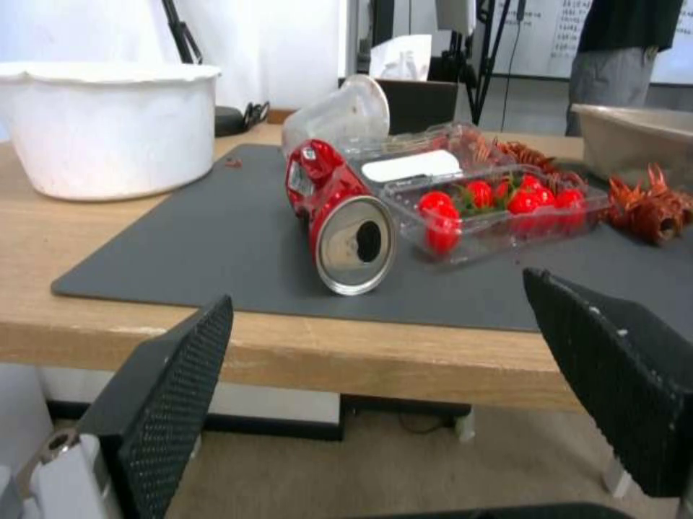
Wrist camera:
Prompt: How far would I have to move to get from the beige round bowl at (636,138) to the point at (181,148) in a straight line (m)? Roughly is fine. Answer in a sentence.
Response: The beige round bowl at (636,138) and the point at (181,148) are 0.52 m apart.

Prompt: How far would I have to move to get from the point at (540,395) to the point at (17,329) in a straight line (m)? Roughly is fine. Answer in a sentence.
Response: The point at (540,395) and the point at (17,329) are 0.30 m apart.

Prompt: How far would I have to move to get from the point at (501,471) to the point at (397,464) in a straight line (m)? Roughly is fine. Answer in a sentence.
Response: The point at (501,471) and the point at (397,464) are 0.32 m apart.

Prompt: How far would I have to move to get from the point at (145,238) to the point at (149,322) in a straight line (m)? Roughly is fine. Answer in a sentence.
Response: The point at (145,238) and the point at (149,322) are 0.11 m apart.

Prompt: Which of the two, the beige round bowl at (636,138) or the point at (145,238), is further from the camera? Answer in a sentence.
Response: In terms of distance to the camera, between the beige round bowl at (636,138) and the point at (145,238) the larger belongs to the beige round bowl at (636,138).

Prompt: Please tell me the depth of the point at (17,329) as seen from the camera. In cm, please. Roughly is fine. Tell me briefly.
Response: The depth of the point at (17,329) is 20 cm.

